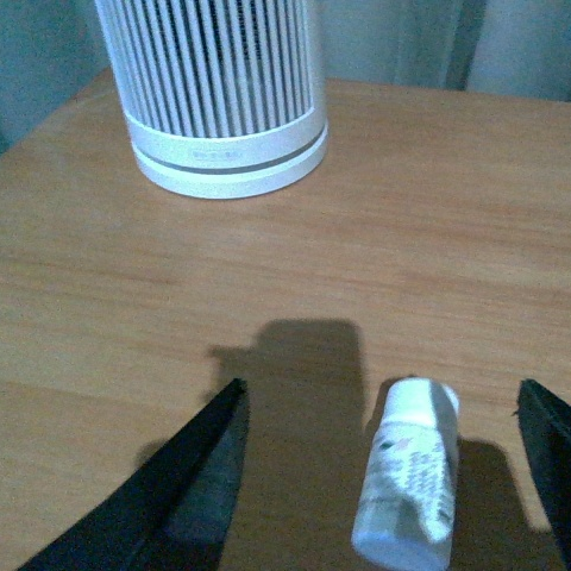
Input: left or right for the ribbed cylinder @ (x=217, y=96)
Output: The ribbed cylinder @ (x=217, y=96)? left.
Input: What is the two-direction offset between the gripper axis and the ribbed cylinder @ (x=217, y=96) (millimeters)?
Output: Move the gripper 71 millimeters to the left and 35 millimeters up.
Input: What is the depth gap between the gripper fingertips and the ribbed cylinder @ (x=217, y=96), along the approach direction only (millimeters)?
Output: 179 millimeters from the fingertips.
